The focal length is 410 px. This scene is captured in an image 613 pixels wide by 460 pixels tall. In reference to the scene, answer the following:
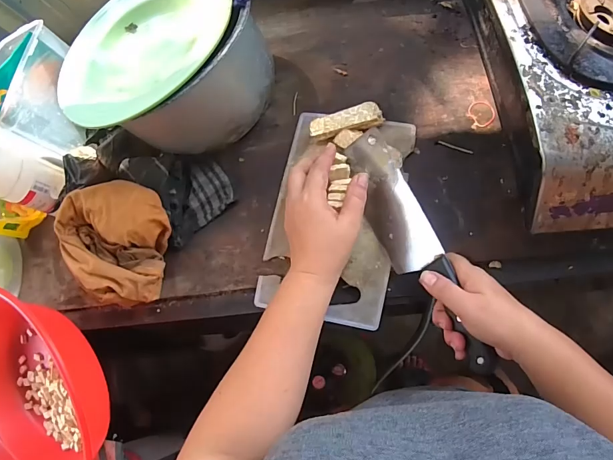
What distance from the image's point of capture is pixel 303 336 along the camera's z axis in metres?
0.361

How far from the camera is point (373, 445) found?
9.18 inches

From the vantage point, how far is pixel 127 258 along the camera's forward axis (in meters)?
0.468

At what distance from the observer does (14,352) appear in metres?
0.558

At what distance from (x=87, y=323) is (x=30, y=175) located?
0.230 metres

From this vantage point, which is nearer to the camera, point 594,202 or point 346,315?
point 594,202

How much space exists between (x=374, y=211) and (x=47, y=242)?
0.523 metres

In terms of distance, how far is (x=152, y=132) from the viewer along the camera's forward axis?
1.522ft

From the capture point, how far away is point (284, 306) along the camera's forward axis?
0.367 m

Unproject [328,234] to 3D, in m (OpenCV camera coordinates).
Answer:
(0.021, 0.004, 0.387)

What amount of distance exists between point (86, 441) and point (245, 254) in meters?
0.302

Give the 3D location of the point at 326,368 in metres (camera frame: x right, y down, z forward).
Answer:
(0.049, 0.348, 0.994)

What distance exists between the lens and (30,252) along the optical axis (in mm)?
591

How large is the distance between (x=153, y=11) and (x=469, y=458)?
558 mm

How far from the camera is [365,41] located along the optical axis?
0.509 metres

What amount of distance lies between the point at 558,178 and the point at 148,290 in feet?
1.494

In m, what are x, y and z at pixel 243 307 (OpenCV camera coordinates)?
(-0.074, 0.089, 0.467)

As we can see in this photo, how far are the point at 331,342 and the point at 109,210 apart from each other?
698 mm

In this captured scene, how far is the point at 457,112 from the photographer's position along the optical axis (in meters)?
0.451
